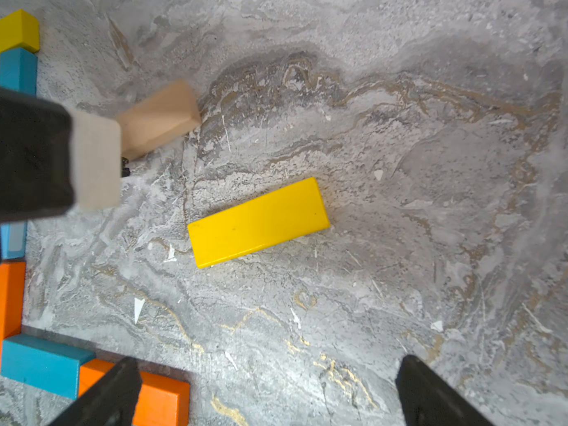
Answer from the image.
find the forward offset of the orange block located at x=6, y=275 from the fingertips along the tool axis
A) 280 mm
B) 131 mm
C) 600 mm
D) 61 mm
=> B) 131 mm
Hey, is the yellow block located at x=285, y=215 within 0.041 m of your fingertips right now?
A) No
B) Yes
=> A) No
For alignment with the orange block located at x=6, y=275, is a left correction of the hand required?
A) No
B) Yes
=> B) Yes
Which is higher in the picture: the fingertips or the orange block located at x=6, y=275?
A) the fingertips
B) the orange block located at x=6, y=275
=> B) the orange block located at x=6, y=275
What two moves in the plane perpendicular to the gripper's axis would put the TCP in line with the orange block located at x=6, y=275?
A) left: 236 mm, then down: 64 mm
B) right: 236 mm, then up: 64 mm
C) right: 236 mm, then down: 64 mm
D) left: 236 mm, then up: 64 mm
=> A) left: 236 mm, then down: 64 mm
